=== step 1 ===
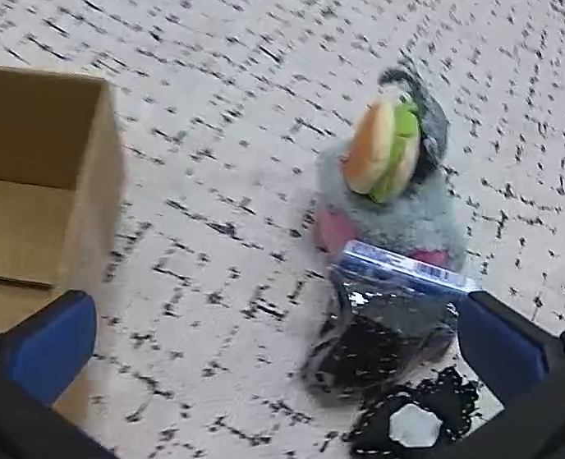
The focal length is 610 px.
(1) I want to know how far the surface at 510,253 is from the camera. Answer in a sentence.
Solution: Along the camera's viewing axis, the surface at 510,253 is 38.1 centimeters out.
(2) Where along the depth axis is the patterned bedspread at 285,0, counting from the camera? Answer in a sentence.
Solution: The patterned bedspread at 285,0 has a depth from the camera of 51.0 centimeters.
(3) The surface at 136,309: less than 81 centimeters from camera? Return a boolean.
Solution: true
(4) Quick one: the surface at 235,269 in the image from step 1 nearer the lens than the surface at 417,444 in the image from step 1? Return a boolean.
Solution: false
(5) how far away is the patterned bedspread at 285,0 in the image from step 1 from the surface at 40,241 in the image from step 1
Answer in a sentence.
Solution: The surface at 40,241 in the image from step 1 and the patterned bedspread at 285,0 in the image from step 1 are 30.9 centimeters apart.
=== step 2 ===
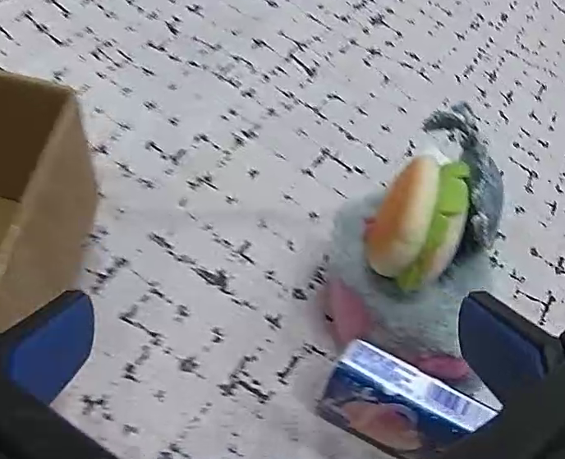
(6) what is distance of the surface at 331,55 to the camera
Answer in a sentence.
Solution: From the lens, the surface at 331,55 is about 39.6 centimeters away.
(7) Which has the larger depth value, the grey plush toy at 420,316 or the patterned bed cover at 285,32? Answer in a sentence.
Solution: From the camera's viewpoint, the farther of the grey plush toy at 420,316 and the patterned bed cover at 285,32 is the patterned bed cover.
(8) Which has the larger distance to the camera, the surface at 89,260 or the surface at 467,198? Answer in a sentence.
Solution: Of the surface at 89,260 and the surface at 467,198, the one with the larger depth is the surface at 89,260.
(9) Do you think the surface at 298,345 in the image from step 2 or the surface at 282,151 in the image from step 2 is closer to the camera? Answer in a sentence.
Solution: For the surface at 298,345 in the image from step 2 versus the surface at 282,151 in the image from step 2, closer to the camera is the surface at 298,345 in the image from step 2.
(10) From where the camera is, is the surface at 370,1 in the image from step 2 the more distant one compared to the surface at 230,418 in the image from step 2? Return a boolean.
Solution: true
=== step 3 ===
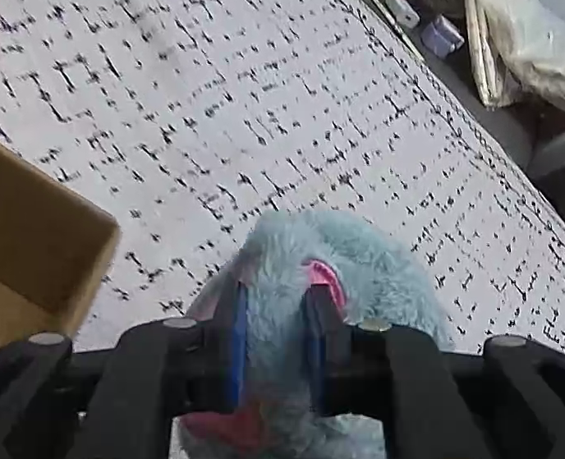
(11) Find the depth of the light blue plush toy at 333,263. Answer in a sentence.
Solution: The camera sees the light blue plush toy at 333,263 at a depth of 15.0 centimeters.
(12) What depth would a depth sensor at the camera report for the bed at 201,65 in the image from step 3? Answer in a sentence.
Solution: The camera is separated from the bed at 201,65 in the image from step 3 by 45.0 centimeters.
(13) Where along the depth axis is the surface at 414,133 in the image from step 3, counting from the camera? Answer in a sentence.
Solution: The distance between the lens and the surface at 414,133 in the image from step 3 is 59.8 centimeters.
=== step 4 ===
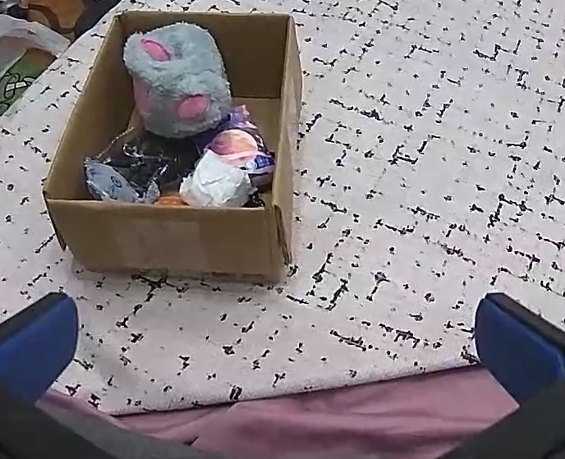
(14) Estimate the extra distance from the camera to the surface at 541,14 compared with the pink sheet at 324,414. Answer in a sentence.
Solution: Relative to the pink sheet at 324,414, the surface at 541,14 is further back by 24.5 centimeters.
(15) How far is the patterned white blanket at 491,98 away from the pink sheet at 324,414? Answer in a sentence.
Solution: In the real scene, the patterned white blanket at 491,98 and the pink sheet at 324,414 are separated by 33.4 centimeters, point to point.
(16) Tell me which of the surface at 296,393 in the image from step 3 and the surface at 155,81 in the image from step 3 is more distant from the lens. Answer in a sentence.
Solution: Seen from the camera, of the surface at 296,393 in the image from step 3 and the surface at 155,81 in the image from step 3 the further one is the surface at 155,81 in the image from step 3.
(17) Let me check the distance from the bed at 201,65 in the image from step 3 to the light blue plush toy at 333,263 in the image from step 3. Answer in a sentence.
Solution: Measured point to point, the bed at 201,65 in the image from step 3 and the light blue plush toy at 333,263 in the image from step 3 are 33.6 centimeters apart.
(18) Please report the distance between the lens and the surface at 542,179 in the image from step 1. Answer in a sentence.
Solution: The surface at 542,179 in the image from step 1 has a depth from the camera of 42.6 centimeters.
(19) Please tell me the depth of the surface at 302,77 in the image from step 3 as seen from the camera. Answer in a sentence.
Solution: The surface at 302,77 in the image from step 3 lies at roughly 53.0 centimeters from the camera.
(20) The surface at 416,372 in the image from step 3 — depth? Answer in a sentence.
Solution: The range from the camera to the surface at 416,372 in the image from step 3 is 8.9 centimeters.
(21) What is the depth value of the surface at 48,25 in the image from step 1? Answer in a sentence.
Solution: The range from the camera to the surface at 48,25 in the image from step 1 is 43.6 centimeters.
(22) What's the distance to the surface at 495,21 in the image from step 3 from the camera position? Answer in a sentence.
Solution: The z-distance from the camera to the surface at 495,21 in the image from step 3 is 79.3 centimeters.
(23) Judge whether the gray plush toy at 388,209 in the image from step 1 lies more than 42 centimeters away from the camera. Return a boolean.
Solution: false
